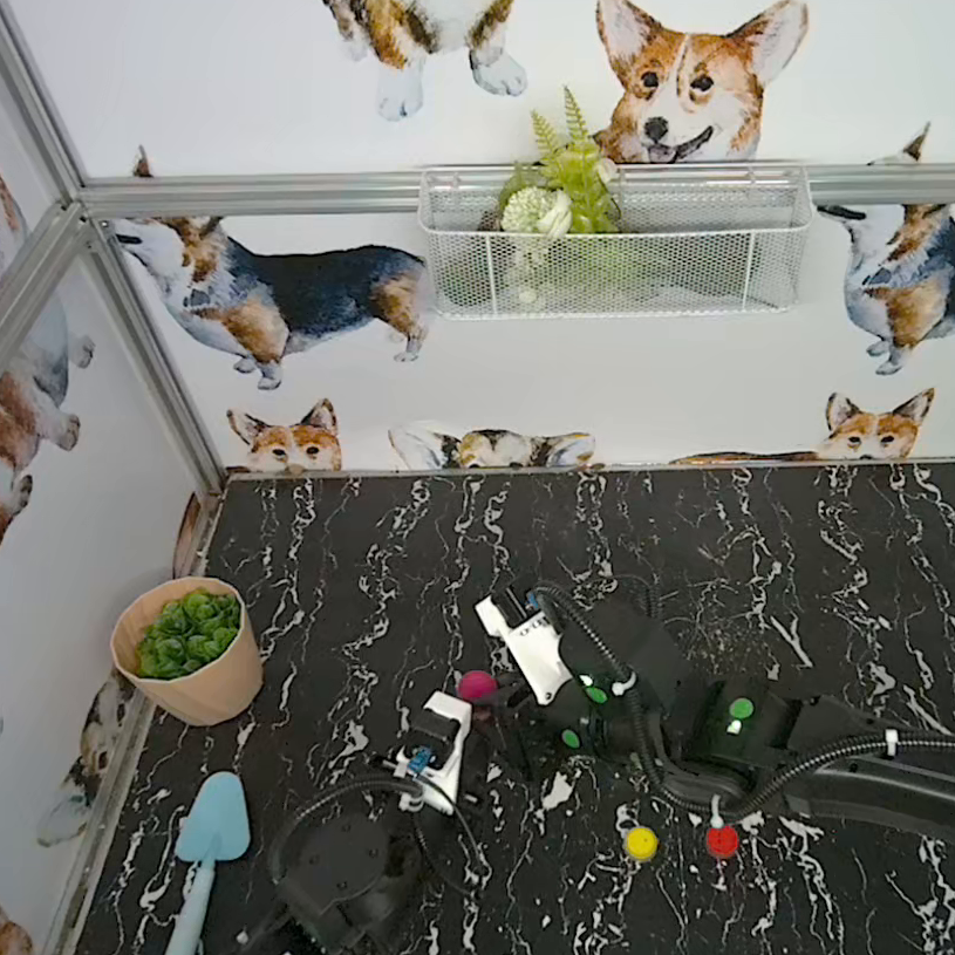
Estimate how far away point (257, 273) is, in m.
1.041
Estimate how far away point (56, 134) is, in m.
0.882
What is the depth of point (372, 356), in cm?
113.9
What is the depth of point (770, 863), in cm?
88.9
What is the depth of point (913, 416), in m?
1.233
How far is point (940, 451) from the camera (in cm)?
128.9
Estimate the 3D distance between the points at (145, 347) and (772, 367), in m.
0.791
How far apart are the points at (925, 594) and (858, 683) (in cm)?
16.7
